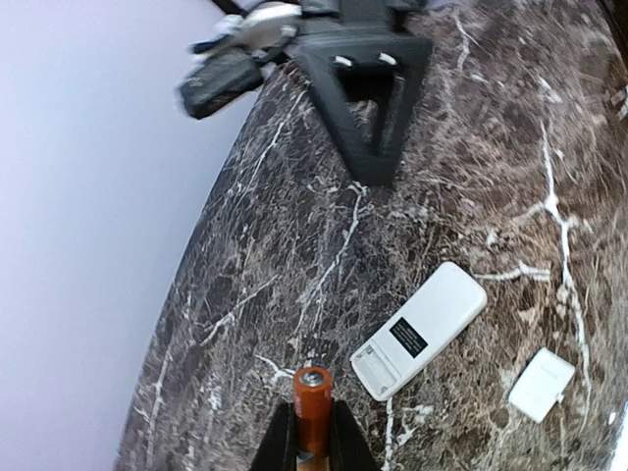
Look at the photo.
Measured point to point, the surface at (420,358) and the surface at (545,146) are 9 inches apart.
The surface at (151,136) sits 24 inches from the camera.
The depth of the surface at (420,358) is 10 inches.
